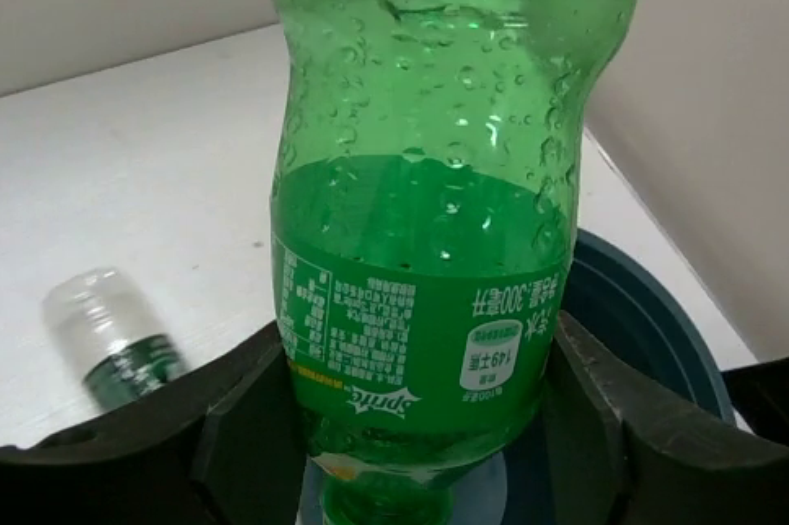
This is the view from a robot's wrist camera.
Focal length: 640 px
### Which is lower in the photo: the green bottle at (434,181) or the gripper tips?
In the photo, the gripper tips appear lower than the green bottle at (434,181).

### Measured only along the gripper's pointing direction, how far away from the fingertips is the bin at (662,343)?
Something like 0.118 metres.

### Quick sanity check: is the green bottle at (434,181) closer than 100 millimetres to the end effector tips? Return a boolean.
True

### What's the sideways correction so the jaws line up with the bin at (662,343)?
0.129 metres to the right to line up with the bin at (662,343).

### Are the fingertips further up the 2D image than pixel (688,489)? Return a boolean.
True.

